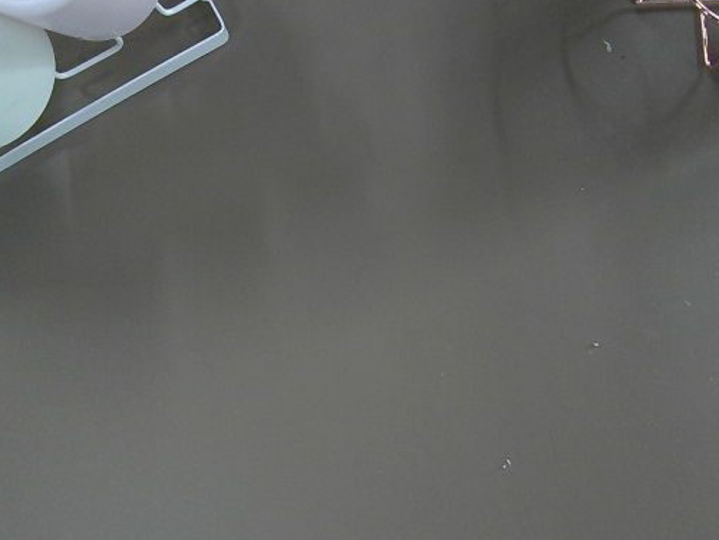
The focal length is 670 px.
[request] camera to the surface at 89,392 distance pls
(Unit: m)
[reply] Around 0.387 m
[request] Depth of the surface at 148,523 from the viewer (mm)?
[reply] Around 383 mm
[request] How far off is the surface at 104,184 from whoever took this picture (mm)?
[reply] Around 394 mm
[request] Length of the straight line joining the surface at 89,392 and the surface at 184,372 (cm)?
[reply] Around 5.7 cm
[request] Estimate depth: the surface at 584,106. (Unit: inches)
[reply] Around 15.7 in
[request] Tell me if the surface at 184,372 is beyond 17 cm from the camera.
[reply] Yes
